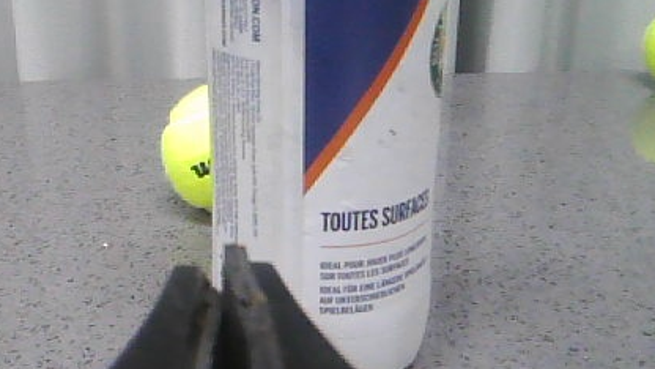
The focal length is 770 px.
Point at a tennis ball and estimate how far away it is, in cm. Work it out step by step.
Position in the image: (186, 150)
Edge pixels: (183, 96), (188, 204)
Apparent size = sqrt((188 - 183)^2 + (204 - 96)^2) = 108 px
Real size: about 5.5 cm
Depth = focal length * real size / apparent size = 770 * 5.5 / 108 = 39.2 cm
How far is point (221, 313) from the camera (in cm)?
11.2
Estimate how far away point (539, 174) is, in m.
0.440
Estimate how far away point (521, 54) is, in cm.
65.2
